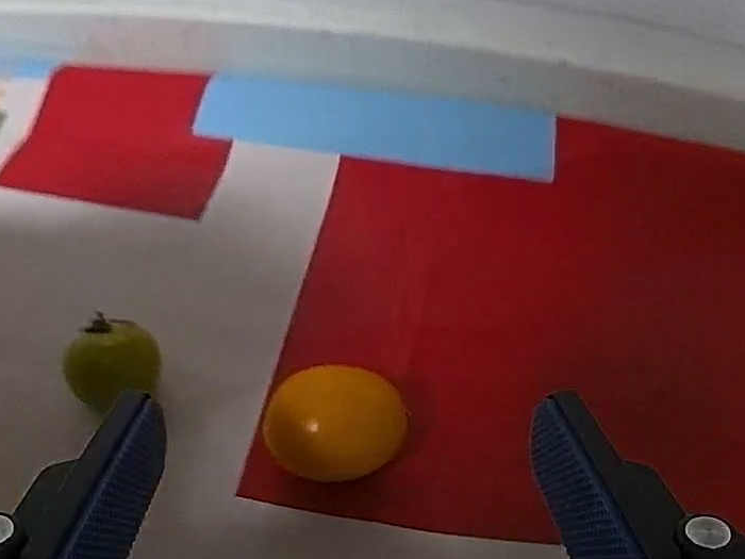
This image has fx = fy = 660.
### In this frame rotated by 180 degrees, is the green fruit at (113, 362) to the left or right of the orange fruit at (334, 423)?
right

### If this image were projected onto a thin screen and watched from behind the screen, would the orange fruit at (334, 423) appear to the left or right of the green fruit at (113, 362)?
left

